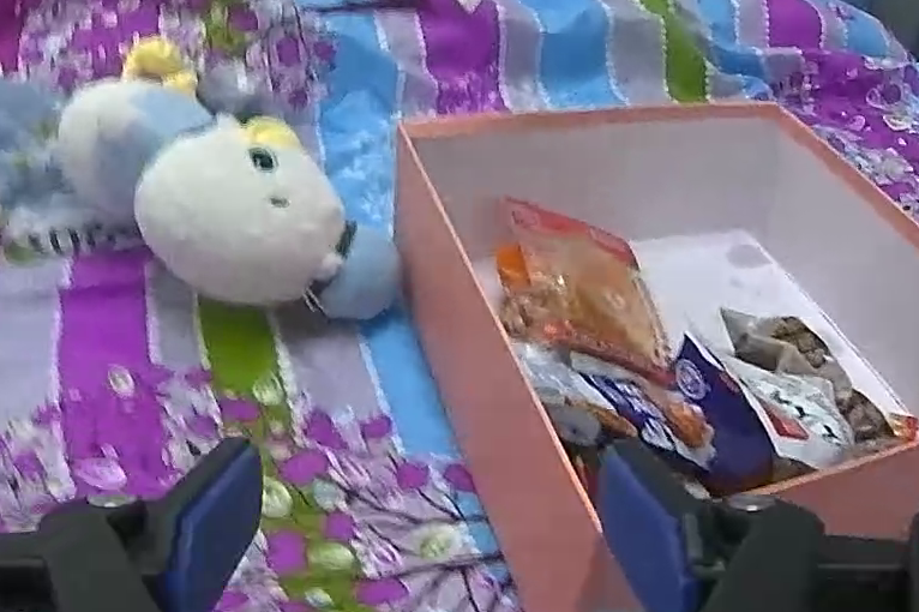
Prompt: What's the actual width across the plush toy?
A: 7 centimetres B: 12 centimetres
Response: B

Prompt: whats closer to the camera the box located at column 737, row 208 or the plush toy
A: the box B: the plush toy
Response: B

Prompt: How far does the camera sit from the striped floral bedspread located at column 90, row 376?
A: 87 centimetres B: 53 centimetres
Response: B

